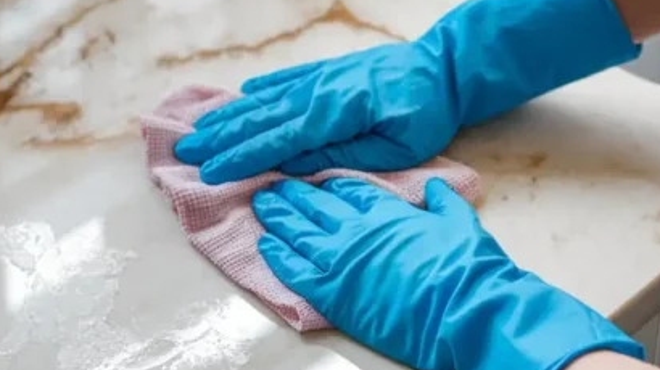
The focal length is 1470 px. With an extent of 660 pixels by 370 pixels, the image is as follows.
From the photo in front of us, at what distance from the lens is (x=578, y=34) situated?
1.06m

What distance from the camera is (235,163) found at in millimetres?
1001

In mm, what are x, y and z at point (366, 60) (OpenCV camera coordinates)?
(27, -91, 1072)

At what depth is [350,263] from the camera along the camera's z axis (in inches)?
36.4

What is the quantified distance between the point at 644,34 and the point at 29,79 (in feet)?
1.50

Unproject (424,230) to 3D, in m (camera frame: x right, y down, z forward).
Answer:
(0.06, 0.03, 0.94)

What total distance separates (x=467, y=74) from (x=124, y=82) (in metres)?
0.26

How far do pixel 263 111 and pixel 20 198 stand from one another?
18cm

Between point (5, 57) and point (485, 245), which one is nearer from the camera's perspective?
point (485, 245)

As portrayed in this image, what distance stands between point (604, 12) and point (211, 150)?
301 mm

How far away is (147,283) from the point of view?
94cm

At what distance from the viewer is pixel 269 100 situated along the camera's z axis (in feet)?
3.47

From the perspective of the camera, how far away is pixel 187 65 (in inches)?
44.0

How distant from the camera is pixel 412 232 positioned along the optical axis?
940 millimetres

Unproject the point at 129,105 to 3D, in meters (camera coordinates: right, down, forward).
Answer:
(-0.15, -0.06, 1.08)

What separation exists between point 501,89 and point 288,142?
16cm

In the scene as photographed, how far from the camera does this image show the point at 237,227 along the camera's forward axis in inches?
38.5

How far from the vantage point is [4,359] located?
35.3 inches

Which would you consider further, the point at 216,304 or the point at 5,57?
the point at 5,57

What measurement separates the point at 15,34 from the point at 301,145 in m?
0.27
